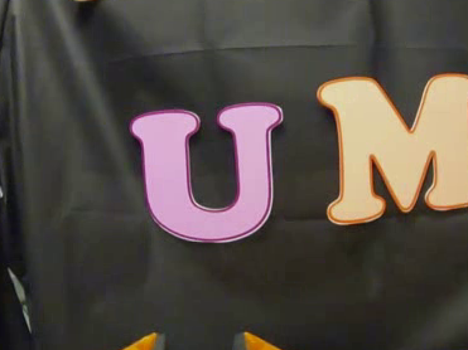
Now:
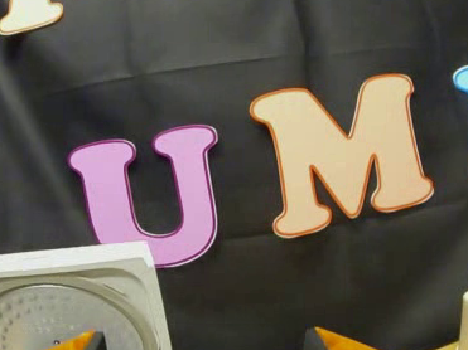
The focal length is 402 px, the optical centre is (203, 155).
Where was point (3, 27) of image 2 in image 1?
out of view
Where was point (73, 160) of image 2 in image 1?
[136, 127]
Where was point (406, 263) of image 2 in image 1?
[450, 264]
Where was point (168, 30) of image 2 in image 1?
[241, 9]
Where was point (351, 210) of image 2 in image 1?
[405, 204]
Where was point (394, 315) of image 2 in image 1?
[431, 314]
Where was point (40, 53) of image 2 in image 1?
[113, 20]
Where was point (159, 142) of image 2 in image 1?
[224, 117]
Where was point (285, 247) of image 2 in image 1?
[337, 234]
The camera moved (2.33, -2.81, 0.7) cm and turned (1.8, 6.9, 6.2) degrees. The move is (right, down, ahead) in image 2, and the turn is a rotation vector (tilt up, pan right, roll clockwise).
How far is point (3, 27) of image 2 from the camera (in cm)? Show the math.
Match in image 1: out of view, so can't triangulate
Depth ≈ 79.7 cm
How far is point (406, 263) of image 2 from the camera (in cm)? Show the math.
Match in image 1: (450, 264)
Lens distortion: too large to triangulate
Depth ≈ 68.1 cm
